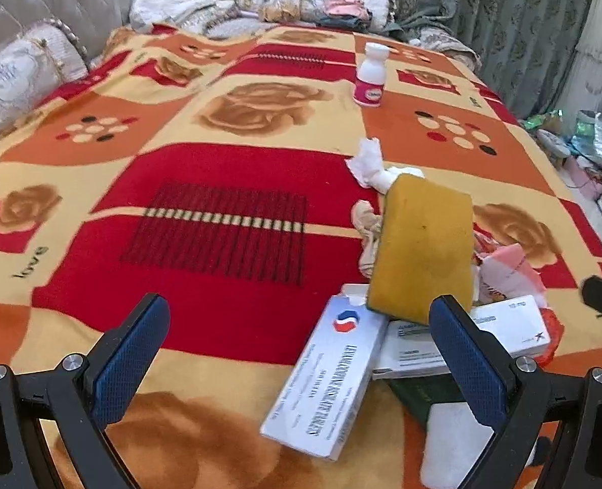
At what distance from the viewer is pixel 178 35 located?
82.1 centimetres

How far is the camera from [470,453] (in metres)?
0.13

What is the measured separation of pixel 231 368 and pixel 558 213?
48.2cm

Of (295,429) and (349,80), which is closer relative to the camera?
(295,429)

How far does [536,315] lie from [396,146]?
0.30m

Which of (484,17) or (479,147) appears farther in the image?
(484,17)

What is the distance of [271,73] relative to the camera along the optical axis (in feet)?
1.75

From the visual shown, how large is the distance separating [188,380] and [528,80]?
2.65m

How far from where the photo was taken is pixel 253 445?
0.17 meters

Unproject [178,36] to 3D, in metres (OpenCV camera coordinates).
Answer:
(-0.413, -0.681, 0.807)

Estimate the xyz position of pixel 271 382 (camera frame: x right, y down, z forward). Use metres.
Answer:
(-0.019, 0.093, 0.195)

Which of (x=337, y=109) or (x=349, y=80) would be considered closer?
(x=337, y=109)

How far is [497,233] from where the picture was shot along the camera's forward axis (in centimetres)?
31.0

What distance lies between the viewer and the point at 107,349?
2.91 inches

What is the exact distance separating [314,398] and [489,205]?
32.0cm

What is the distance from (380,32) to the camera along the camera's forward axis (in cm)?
121.5

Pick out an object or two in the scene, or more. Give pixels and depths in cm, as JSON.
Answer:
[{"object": "pink label", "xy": [371, 82], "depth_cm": 44.7}, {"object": "yellow sponge", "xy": [423, 250], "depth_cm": 17.8}]

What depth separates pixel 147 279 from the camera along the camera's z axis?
0.23 meters
